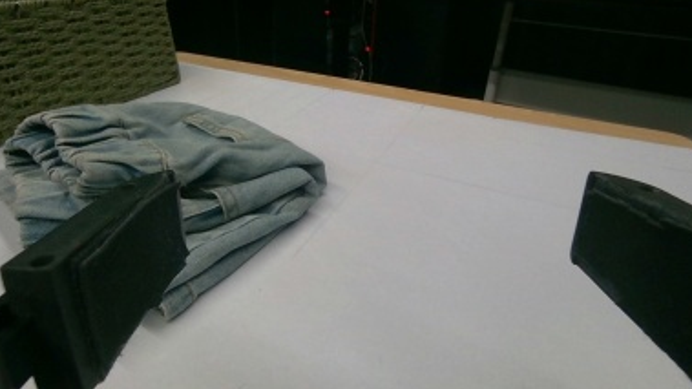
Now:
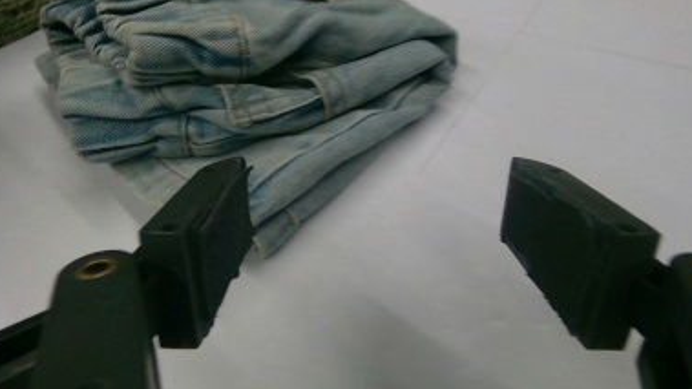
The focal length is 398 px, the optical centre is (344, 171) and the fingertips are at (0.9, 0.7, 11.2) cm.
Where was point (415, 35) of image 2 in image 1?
[290, 164]
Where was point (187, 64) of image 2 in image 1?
[122, 182]
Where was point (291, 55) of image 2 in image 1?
[200, 177]
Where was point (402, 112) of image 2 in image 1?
[280, 216]
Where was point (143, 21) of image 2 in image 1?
[93, 151]
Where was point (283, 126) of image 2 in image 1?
[192, 226]
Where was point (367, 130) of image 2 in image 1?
[253, 228]
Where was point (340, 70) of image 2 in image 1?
[235, 187]
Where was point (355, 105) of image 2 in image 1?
[246, 211]
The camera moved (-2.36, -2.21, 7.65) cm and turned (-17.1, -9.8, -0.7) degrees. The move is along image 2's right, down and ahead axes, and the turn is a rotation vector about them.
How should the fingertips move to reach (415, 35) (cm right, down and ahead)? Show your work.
Same point in image 1: (290, 164)
Lens distortion: small
Corrected for the turn = (290, 164) rotated by (17.1, 9.8, 0.7) degrees = (359, 41)
Disparity in x = 359 − 415 = -56 px
Pixels from centre = 359 − 344 = 15 px
Depth = (focal length × move right − pixels from centre × move ahead) ÷ disparity = (398 × (-2.36) − 15 × 7.65) ÷ (-56) = (-939.28 − 114.75) ÷ (-56) = -1054.03 ÷ (-56) = 18.8 cm
Right of the camera = (x − centre x) × depth ÷ focal length = (415 − 344) × 18.8 ÷ 398 = 3.4 cm
Down from the camera = (y − centre y) × depth ÷ focal length = (35 − 171) × 18.8 ÷ 398 = -6.4 cm
From the fingertips = (right, down, depth) − fingertips = (3.4, -6.4, 18.8) − (0.9, 0.7, 11.2) = (2.5, -7.1, 7.6) cm
Between the fingers? no
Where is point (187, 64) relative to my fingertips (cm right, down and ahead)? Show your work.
Same point in image 1: (122, 182)
Lens distortion: small, but the parallax is too slight for a reliable depth
Depth by eye ≈ 15.8 cm
Right of the camera = (x − centre x) × depth ÷ focal length = (187 − 344) × 15.8 ÷ 398 = -6.2 cm
Down from the camera = (y − centre y) × depth ÷ focal length = (64 − 171) × 15.8 ÷ 398 = -4.2 cm
From the fingertips = (right, down, depth) − fingertips = (-6.2, -4.2, 15.8) − (0.9, 0.7, 11.2) = (-7.1, -4.9, 4.6) cm
Between the fingers? no
